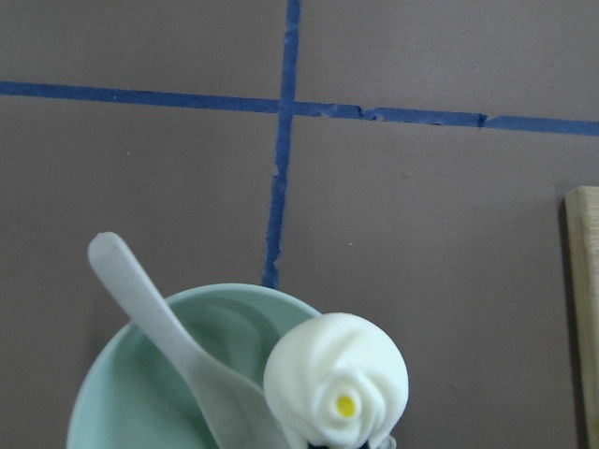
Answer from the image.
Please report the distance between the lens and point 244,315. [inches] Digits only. 8.8
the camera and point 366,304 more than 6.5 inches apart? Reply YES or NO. YES.
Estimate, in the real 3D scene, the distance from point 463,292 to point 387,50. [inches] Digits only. 6.6
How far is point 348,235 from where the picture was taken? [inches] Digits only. 10.4
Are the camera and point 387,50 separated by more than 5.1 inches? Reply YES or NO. YES.
